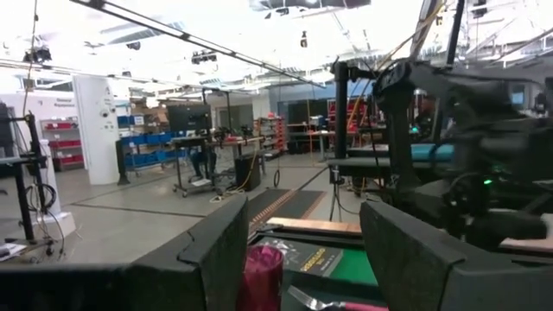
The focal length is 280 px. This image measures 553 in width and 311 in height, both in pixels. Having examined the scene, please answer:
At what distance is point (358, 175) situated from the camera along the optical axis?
1097 mm

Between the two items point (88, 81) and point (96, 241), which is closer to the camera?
point (96, 241)

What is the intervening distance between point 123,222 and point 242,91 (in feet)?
11.255

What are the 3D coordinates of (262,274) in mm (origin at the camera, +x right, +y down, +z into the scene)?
(-24, 168, 404)

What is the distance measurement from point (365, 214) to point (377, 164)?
0.982m

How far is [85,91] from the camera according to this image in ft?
16.639

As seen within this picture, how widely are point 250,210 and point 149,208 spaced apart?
5.094ft

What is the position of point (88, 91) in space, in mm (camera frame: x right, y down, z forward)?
(-3499, -1230, 5093)

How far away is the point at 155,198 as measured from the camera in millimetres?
4501

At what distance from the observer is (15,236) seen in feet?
9.444

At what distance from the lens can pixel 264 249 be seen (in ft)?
1.510

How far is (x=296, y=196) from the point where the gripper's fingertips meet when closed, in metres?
3.933

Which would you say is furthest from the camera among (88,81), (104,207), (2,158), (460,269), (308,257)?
(88,81)

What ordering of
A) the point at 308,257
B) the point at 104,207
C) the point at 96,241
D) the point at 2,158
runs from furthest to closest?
the point at 104,207 > the point at 96,241 > the point at 2,158 > the point at 308,257

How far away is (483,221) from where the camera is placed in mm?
382

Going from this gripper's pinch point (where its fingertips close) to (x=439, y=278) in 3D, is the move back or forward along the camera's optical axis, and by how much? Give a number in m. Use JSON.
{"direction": "back", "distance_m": 0.048}

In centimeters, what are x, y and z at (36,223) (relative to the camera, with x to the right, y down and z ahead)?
(-247.7, 66.7, 282.9)

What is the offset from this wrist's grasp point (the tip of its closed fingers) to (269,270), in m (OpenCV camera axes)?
(-0.024, 0.146, 0.299)

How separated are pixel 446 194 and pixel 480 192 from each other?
0.158 ft

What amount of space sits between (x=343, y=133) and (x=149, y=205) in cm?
380.2

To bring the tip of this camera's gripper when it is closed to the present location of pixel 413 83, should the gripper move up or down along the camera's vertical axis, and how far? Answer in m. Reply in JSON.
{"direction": "up", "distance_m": 0.164}

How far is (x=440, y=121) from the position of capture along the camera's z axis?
0.842 meters

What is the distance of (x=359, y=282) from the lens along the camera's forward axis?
1.637ft

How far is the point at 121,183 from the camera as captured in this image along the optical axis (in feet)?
18.089

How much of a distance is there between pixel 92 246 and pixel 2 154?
1.167 m

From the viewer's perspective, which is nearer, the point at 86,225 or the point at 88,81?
the point at 86,225

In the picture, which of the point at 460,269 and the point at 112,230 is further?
the point at 112,230
